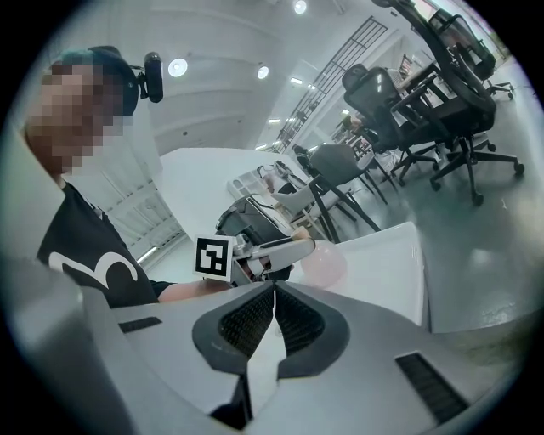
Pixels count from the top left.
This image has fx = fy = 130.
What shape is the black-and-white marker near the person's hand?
Square

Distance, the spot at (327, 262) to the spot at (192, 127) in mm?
6028mm

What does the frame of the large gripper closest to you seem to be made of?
Grey plastic or metal

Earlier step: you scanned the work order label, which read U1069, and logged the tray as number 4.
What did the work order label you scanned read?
The work order label read U1069.

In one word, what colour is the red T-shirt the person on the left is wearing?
Black

